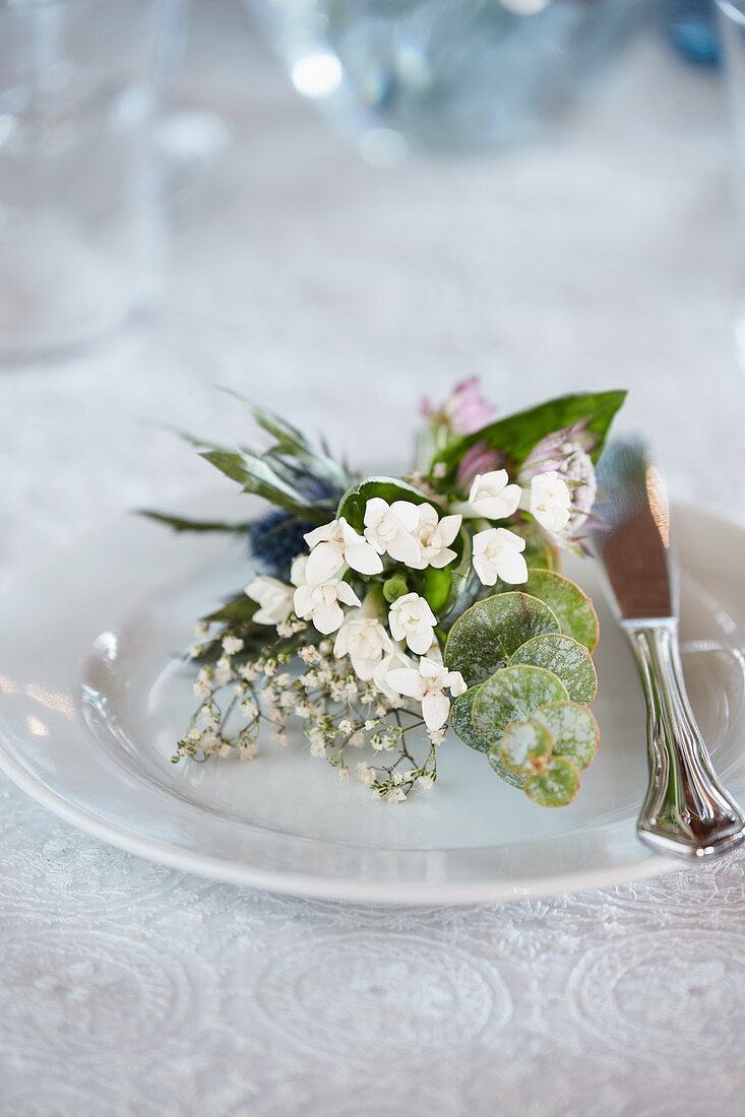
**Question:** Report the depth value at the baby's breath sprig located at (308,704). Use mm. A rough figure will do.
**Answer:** 383

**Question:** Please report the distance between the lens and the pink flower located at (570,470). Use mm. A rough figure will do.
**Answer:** 392

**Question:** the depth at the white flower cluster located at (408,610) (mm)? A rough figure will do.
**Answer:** 368

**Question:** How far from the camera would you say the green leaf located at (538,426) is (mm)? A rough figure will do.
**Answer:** 413

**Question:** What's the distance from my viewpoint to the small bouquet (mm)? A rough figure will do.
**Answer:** 367

